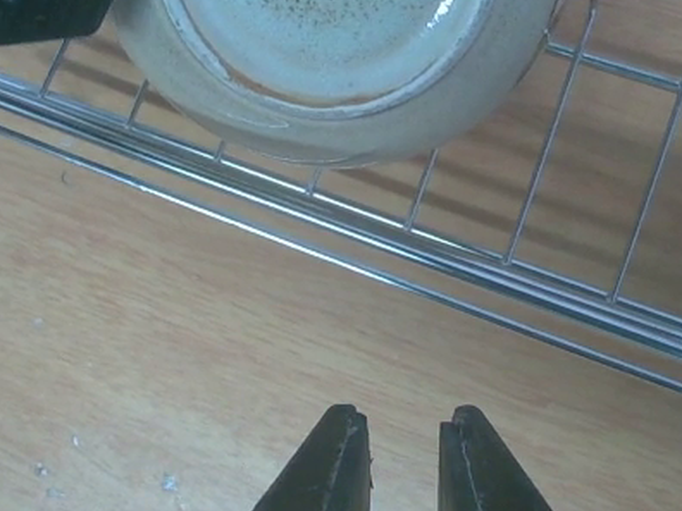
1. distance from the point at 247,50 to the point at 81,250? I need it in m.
Close to 0.139 meters.
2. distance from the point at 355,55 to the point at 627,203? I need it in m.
Close to 0.122 meters.
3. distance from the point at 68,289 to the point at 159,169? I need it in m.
Close to 0.049 meters.
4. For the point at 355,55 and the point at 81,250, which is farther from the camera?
The point at 81,250, by depth.
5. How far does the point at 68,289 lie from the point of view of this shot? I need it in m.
0.233 meters, roughly.
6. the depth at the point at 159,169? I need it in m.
0.231 meters, roughly.
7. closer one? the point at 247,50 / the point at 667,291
The point at 247,50 is closer to the camera.
